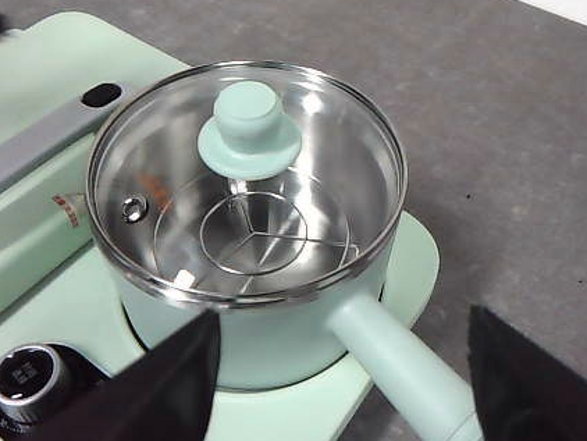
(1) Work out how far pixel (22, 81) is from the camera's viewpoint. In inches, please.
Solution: 17.2 in
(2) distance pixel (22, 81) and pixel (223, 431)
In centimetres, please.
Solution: 27.3 cm
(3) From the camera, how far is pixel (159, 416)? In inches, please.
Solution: 3.7 in
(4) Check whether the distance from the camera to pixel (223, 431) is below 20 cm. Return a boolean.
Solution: false
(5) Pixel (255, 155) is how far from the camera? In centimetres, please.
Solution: 29.3 cm
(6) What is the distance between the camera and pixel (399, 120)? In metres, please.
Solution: 0.550 m
